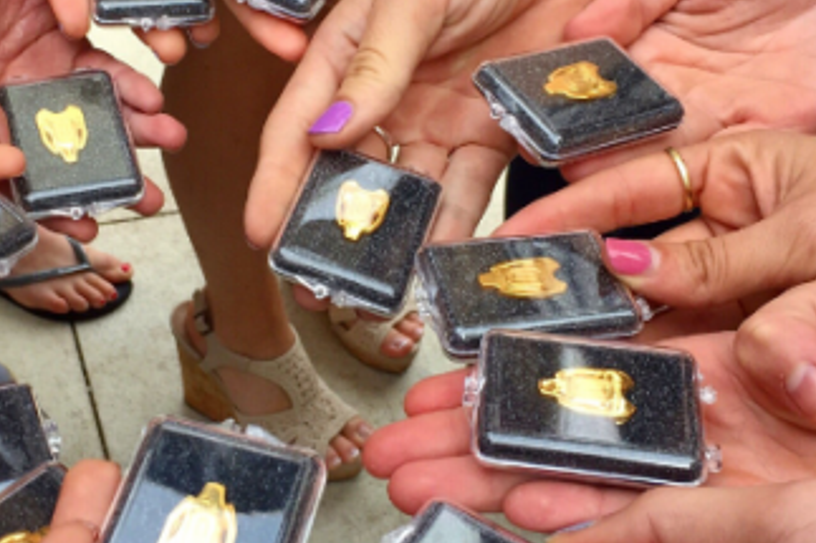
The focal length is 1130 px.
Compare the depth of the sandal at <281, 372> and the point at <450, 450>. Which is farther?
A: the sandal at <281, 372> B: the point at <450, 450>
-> A: the sandal at <281, 372>
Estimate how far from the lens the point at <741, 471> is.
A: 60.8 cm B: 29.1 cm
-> A: 60.8 cm
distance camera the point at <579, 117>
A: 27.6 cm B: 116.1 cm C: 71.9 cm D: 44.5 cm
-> C: 71.9 cm
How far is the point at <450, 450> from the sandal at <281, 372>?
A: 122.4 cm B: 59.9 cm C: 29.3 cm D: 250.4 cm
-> C: 29.3 cm
